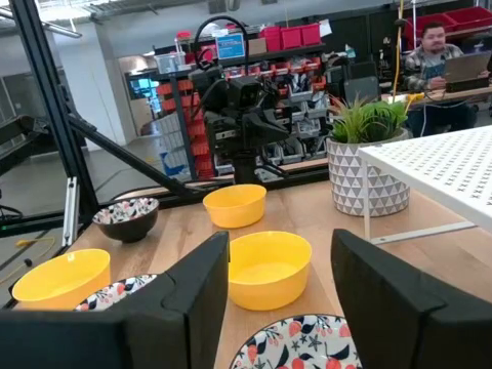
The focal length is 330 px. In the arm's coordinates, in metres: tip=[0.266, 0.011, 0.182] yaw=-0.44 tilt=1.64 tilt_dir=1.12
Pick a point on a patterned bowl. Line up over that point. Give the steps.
Patterned bowl: pixel (306, 341)
Where the gripper would land: below the picture
Gap right in the picture ≈ 0.010 m
Gap up in the picture ≈ 0.122 m
Picture right, in the arm's axes = (cos(yaw), sin(yaw)) = (cos(-0.44), sin(-0.44)) = (0.905, -0.426)
Picture up, in the arm's axes = (-sin(yaw), cos(yaw)) = (0.426, 0.905)
Move = gap right * picture right + gap up * picture up = 0.010 * (0.905, -0.426) + 0.122 * (0.426, 0.905) = (0.061, 0.106) m
Goal = tip + move = (0.266, 0.011) + (0.061, 0.106) = (0.327, 0.117) m
Length of the move = sqrt(0.061^2 + 0.106^2) = 0.122 m
Lined up to begin with (within 0.02 m)? 0.122 >= 0.02, so no
